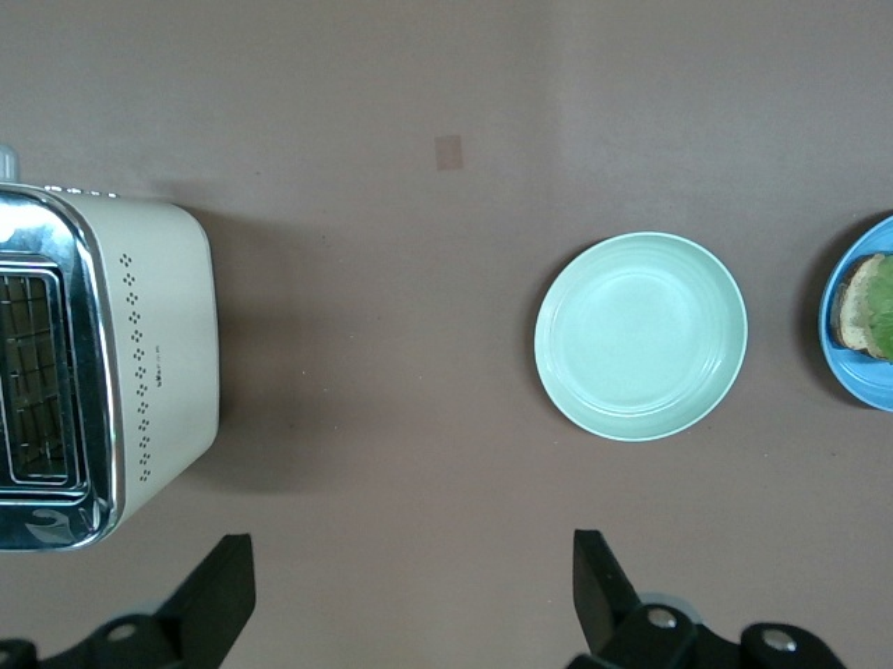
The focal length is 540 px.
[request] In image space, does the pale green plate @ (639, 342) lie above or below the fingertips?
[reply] above
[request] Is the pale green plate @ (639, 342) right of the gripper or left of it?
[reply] right
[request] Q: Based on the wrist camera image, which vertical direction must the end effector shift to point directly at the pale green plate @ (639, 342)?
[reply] up
